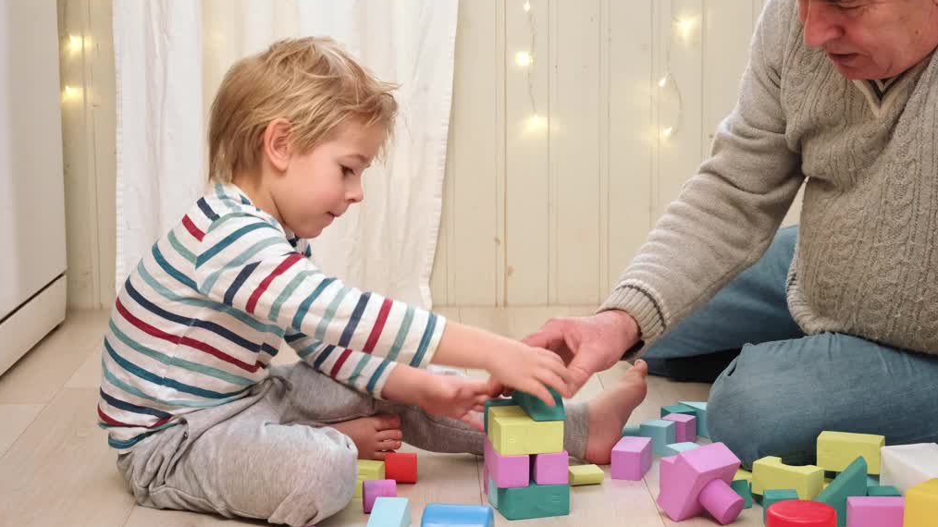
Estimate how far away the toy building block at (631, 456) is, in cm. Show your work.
Edges: (631, 436), (631, 480)
Physical size ≈ 5.9 cm
Size in pixels = 480 − 436 = 44 px
Focal length ≈ 1240 px
Distance from the camera = focal length × physical size ÷ size in pixels = 1240 × 5.9 ÷ 44 = 166.3 cm
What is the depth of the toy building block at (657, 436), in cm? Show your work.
Edges: (657, 419), (657, 455)
Physical size ≈ 5.2 cm
Size in pixels = 455 − 419 = 36 px
Distance from the camera = focal length × physical size ÷ size in pixels = 1240 × 5.2 ÷ 36 = 179.1 cm
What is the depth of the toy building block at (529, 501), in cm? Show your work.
Edges: (489, 502), (570, 498)
Physical size ≈ 9.8 cm
Size in pixels = √((570 − 489)² + (502 − 498)²) = 81 px
Distance from the camera = focal length × physical size ÷ size in pixels = 1240 × 9.8 ÷ 81 = 150.0 cm
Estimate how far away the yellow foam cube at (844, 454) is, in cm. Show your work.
Edges: (815, 451), (881, 455)
Physical size ≈ 8.5 cm
Size in pixels = √((881 − 815)² + (455 − 451)²) = 66 px
Distance from the camera = focal length × physical size ÷ size in pixels = 1240 × 8.5 ÷ 66 = 159.7 cm
